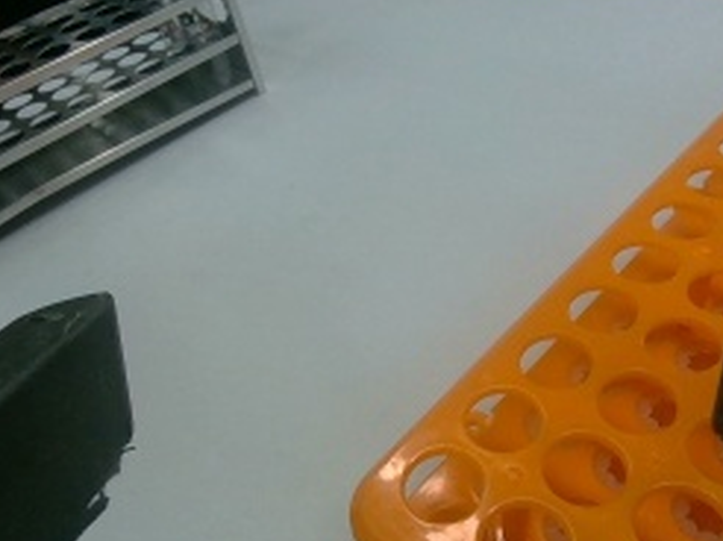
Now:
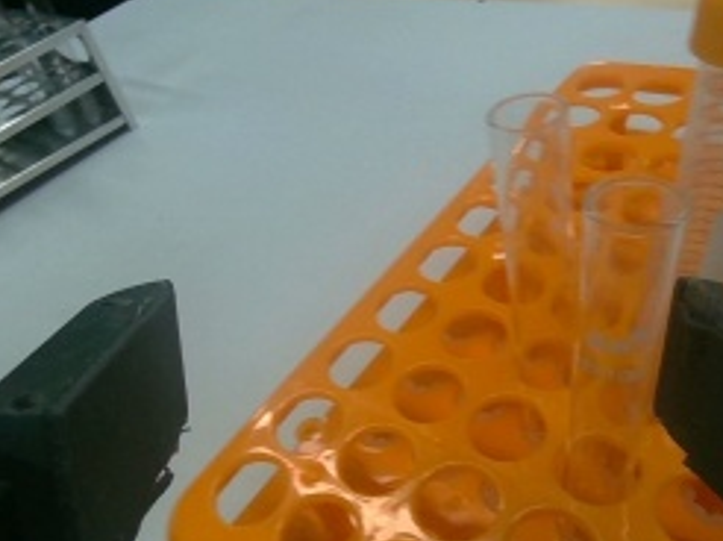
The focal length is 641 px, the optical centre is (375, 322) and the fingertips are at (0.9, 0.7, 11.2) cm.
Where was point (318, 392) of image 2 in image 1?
[511, 388]
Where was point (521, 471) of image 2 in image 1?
out of view
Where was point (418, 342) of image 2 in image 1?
[620, 346]
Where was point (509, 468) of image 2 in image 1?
out of view
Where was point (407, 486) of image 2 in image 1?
[620, 501]
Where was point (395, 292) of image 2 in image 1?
[587, 290]
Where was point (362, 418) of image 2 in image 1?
[564, 422]
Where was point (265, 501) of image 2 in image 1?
[456, 496]
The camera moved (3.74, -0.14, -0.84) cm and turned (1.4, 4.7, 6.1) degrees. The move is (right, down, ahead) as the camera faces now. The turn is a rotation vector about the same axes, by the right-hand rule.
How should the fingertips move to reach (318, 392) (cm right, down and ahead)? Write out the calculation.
In image 1: (511, 388)
Lens distortion: small
Without the rotation = (511, 388) rotated by (-1.4, -4.7, -6.1) degrees = (464, 391)
Disparity in x = 464 − 318 = 146 px
Pixels from centre = 464 − 375 = 89 px
Depth = (focal length × move right − pixels from centre × move ahead) / disparity = (641 × 3.74 − 89 × (-0.84)) / 146 = (2397.34 − (-74.76)) / 146 = 2472.1 / 146 = 16.9 cm
Right of the camera = (x − centre x) × depth / focal length = (318 − 375) × 16.9 / 641 = -1.5 cm
Down from the camera = (y − centre y) × depth / focal length = (392 − 322) × 16.9 / 641 = 1.8 cm
From the fingertips = (right, down, depth) − fingertips = (-1.5, 1.8, 16.9) − (0.9, 0.7, 11.2) = (-2.4, 1.1, 5.7) cm
Between the fingers? no
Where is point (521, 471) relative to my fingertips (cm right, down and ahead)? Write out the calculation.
In image 1: out of view, so can't triangulate
Depth ≈ 14.2 cm
Right of the camera = (x − centre x) × depth / focal length = (521 − 375) × 14.2 / 641 = 3.2 cm
Down from the camera = (y − centre y) × depth / focal length = (471 − 322) × 14.2 / 641 = 3.3 cm
From the fingertips = (right, down, depth) − fingertips = (3.2, 3.3, 14.2) − (0.9, 0.7, 11.2) = (2.3, 2.6, 3.0) cm
Between the fingers? no
